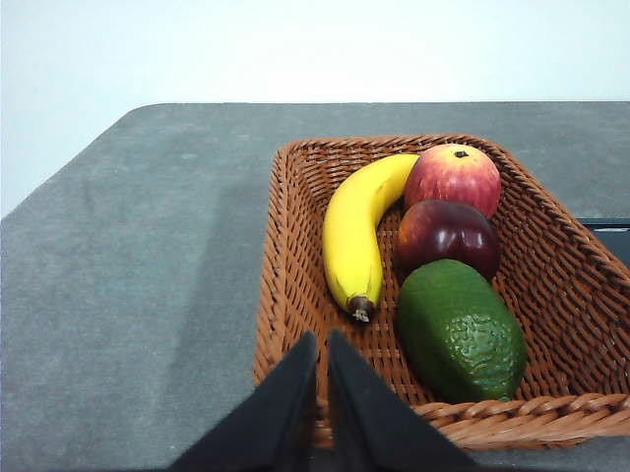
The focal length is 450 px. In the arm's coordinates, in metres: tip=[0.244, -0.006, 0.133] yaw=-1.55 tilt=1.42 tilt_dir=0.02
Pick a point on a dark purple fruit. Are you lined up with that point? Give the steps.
Dark purple fruit: pixel (447, 234)
Going straight down, the gripper lands: below the picture
Error right in the picture ~ 0.073 m
Error up in the picture ~ 0.142 m
Picture right, in the arm's axes = (cos(yaw), sin(yaw)) = (cos(-1.55), sin(-1.55)) = (0.021, -1.000)
Picture up, in the arm's axes = (-sin(yaw), cos(yaw)) = (1.000, 0.021)
Move = error right * picture right + error up * picture up = 0.073 * (0.021, -1.000) + 0.142 * (1.000, 0.021) = (0.144, -0.070) m
New position = tip + move = (0.244, -0.006) + (0.144, -0.070) = (0.388, -0.076) m
Length of the move = sqrt(0.144**2 + (-0.070)**2) = 0.160 m
Lined up (within 0.02 m)? 0.160 >= 0.02, so no
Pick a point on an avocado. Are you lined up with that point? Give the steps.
Avocado: pixel (460, 329)
Going straight down, the gripper lands: below the picture
Error right in the picture ~ 0.064 m
Error up in the picture ~ 0.072 m
Picture right, in the arm's axes = (cos(yaw), sin(yaw)) = (cos(-1.55), sin(-1.55)) = (0.021, -1.000)
Picture up, in the arm's axes = (-sin(yaw), cos(yaw)) = (1.000, 0.021)
Move = error right * picture right + error up * picture up = 0.064 * (0.021, -1.000) + 0.072 * (1.000, 0.021) = (0.073, -0.062) m
New position = tip + move = (0.244, -0.006) + (0.073, -0.062) = (0.317, -0.068) m
Length of the move = sqrt(0.073**2 + (-0.062)**2) = 0.096 m
Lined up (within 0.02 m)? 0.096 >= 0.02, so no
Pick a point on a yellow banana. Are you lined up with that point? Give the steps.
Yellow banana: pixel (356, 232)
Going straight down, the gripper lands: below the picture
Error right in the picture ~ 0.020 m
Error up in the picture ~ 0.162 m
Picture right, in the arm's axes = (cos(yaw), sin(yaw)) = (cos(-1.55), sin(-1.55)) = (0.021, -1.000)
Picture up, in the arm's axes = (-sin(yaw), cos(yaw)) = (1.000, 0.021)
Move = error right * picture right + error up * picture up = 0.020 * (0.021, -1.000) + 0.162 * (1.000, 0.021) = (0.162, -0.017) m
New position = tip + move = (0.244, -0.006) + (0.162, -0.017) = (0.406, -0.023) m
Length of the move = sqrt(0.162**2 + (-0.017)**2) = 0.163 m
Lined up (within 0.02 m)? 0.163 >= 0.02, so no
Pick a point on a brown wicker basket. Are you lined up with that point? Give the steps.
Brown wicker basket: pixel (285, 256)
Going straight down, the gripper lands: below the picture
Error right in the picture ~ -0.023 m
Error up in the picture ~ 0.125 m
Picture right, in the arm's axes = (cos(yaw), sin(yaw)) = (cos(-1.55), sin(-1.55)) = (0.021, -1.000)
Picture up, in the arm's axes = (-sin(yaw), cos(yaw)) = (1.000, 0.021)
Move = error right * picture right + error up * picture up = -0.023 * (0.021, -1.000) + 0.125 * (1.000, 0.021) = (0.125, 0.026) m
New position = tip + move = (0.244, -0.006) + (0.125, 0.026) = (0.369, 0.020) m
Length of the move = sqrt(0.125**2 + 0.026**2) = 0.128 m
Lined up (within 0.02 m)? 0.128 >= 0.02, so no
